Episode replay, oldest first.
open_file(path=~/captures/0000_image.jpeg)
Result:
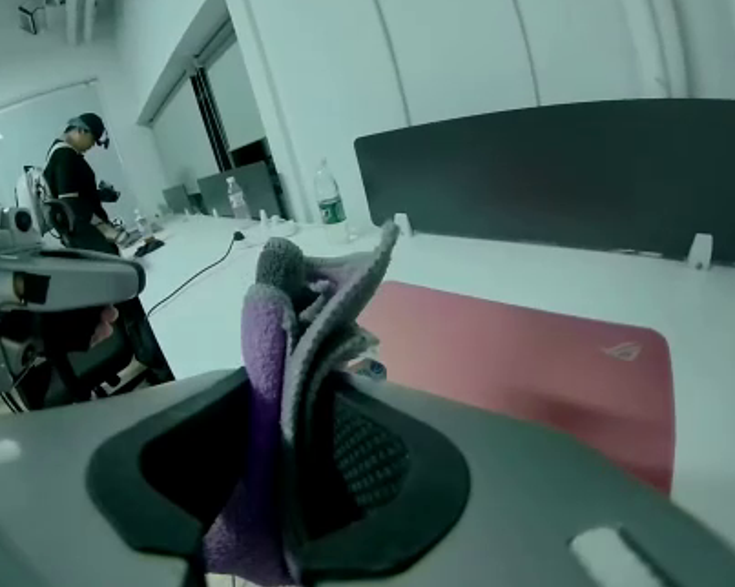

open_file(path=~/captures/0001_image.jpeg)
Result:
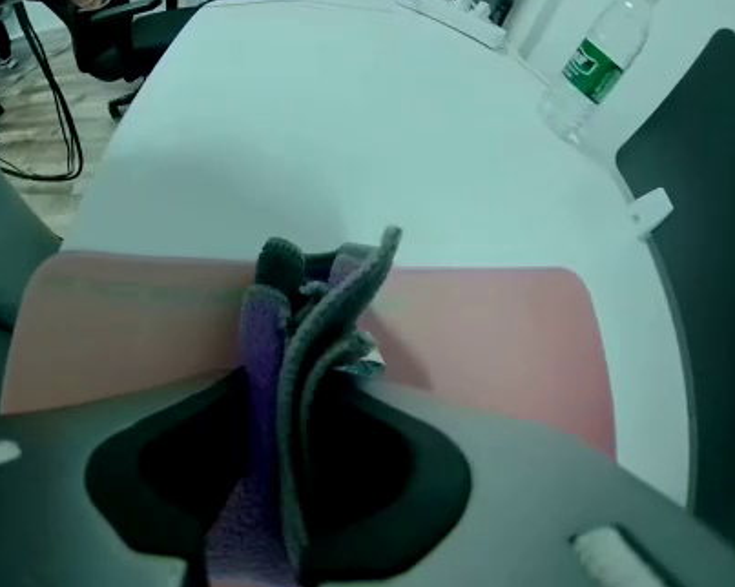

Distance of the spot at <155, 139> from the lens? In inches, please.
5.5 inches.

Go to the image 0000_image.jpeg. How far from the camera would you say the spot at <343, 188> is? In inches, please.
Maybe 34.2 inches.

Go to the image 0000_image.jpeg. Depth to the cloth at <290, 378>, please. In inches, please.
3.5 inches or so.

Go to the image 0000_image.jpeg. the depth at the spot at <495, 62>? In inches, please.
Maybe 18.0 inches.

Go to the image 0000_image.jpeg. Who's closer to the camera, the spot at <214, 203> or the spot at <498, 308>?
The closer one is the spot at <498, 308>.

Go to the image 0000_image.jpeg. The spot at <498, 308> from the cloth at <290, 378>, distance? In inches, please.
Approximately 15.6 inches.

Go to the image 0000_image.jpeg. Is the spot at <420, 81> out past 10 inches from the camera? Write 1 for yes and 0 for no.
1

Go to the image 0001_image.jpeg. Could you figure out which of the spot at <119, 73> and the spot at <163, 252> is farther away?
Looks like the spot at <119, 73>.

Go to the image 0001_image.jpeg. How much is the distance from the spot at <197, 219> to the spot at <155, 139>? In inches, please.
3.4 inches

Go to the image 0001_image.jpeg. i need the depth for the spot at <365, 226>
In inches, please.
Looks like 6.8 inches.

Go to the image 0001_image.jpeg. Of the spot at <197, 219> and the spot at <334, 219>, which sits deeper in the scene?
The spot at <334, 219>, by depth.

